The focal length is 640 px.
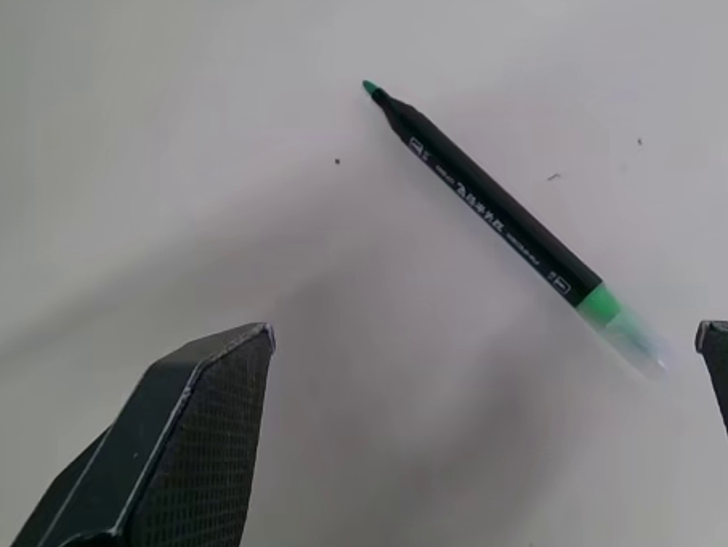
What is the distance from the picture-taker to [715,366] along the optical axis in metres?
0.096

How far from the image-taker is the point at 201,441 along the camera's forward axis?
0.072 metres

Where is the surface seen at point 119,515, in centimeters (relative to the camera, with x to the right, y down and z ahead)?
(-2.2, 2.2, 5.7)

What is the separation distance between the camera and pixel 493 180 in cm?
21.3

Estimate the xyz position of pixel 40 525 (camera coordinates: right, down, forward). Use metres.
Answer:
(-0.030, 0.023, 0.058)

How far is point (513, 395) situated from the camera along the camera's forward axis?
7.49 inches

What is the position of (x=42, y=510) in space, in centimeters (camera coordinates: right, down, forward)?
(-3.1, 2.3, 6.0)

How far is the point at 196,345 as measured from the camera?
0.294ft

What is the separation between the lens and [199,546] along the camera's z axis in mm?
70

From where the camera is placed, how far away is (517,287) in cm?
21.4

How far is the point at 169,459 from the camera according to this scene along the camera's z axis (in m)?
0.064

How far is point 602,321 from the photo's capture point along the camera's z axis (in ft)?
0.679
